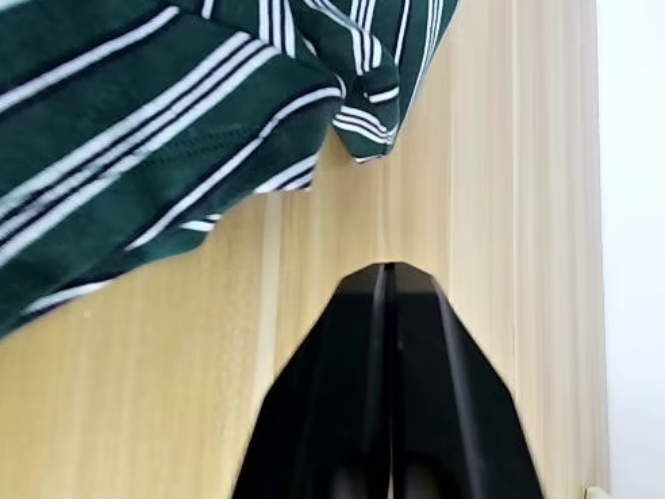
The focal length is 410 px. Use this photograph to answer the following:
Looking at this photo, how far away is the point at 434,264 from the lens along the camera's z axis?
246 millimetres

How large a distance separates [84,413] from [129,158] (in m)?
0.067

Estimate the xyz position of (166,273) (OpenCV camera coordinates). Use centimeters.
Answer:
(-4.9, 0.7, 12.5)

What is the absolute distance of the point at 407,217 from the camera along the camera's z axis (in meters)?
0.225

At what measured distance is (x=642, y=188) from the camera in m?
0.576

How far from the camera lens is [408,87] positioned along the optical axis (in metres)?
0.198

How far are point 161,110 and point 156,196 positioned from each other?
0.022 m

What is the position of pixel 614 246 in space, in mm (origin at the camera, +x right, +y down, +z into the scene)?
(428, -4, 604)

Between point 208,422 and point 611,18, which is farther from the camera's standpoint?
point 611,18

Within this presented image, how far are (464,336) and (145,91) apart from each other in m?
0.094

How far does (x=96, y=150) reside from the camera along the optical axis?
10.0 centimetres

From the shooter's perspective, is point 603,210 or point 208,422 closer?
point 208,422

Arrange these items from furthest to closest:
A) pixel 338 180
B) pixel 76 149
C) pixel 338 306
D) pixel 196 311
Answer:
pixel 338 180 → pixel 196 311 → pixel 76 149 → pixel 338 306

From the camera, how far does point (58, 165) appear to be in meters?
0.095

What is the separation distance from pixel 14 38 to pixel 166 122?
0.033m

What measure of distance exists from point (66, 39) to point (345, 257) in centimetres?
12.4

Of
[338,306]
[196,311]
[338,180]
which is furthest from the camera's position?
[338,180]

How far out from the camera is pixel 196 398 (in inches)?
5.23

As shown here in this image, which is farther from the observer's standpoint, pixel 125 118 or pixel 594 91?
pixel 594 91

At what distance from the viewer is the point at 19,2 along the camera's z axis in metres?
0.086

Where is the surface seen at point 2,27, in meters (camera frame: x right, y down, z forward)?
(-0.066, -0.045, 0.085)

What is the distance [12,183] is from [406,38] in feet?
0.529

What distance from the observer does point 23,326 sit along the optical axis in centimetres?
10.2
